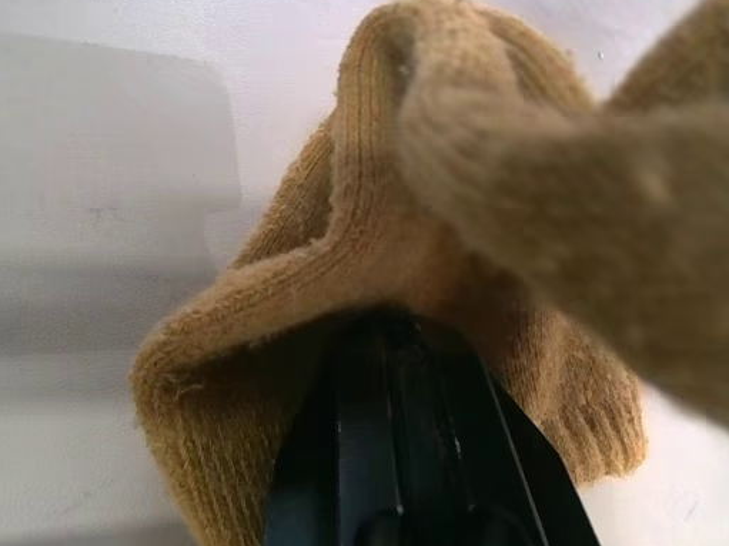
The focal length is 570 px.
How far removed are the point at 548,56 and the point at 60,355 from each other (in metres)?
0.079

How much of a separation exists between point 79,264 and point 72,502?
3.6 cm

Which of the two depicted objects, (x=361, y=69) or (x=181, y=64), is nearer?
(x=361, y=69)

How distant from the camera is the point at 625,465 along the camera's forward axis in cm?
10.4

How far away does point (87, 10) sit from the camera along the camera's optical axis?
3.89 inches

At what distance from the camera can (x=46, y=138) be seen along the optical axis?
0.089 metres

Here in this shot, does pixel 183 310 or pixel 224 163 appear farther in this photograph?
pixel 224 163

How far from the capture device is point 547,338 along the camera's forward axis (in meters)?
0.097

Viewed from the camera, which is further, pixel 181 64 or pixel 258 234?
pixel 181 64

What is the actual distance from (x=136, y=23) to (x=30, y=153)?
1.30 inches

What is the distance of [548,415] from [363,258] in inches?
1.97

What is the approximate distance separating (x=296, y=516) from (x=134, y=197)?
0.060m

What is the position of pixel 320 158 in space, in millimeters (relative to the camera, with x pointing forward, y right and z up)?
(78, -6, 16)

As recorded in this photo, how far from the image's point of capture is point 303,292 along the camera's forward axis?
0.072 meters

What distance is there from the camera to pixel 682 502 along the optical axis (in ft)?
0.414

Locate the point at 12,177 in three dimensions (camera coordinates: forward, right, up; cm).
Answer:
(8.5, -5.6, 1.5)

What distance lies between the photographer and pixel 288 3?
0.392ft

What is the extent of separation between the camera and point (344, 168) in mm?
70

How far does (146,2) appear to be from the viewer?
0.104 meters

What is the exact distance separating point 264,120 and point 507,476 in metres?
0.078

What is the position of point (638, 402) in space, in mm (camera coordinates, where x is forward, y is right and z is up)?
(105, 50, -24)
